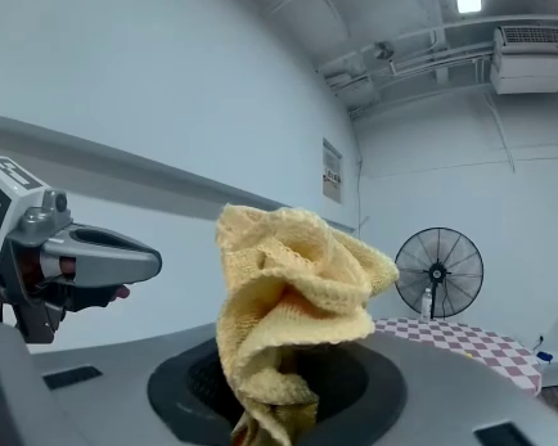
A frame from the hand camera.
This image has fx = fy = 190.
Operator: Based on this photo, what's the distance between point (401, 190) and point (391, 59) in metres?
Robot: 1.47
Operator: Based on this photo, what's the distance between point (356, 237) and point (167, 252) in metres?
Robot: 2.12
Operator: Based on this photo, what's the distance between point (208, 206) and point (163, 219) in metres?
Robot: 0.25
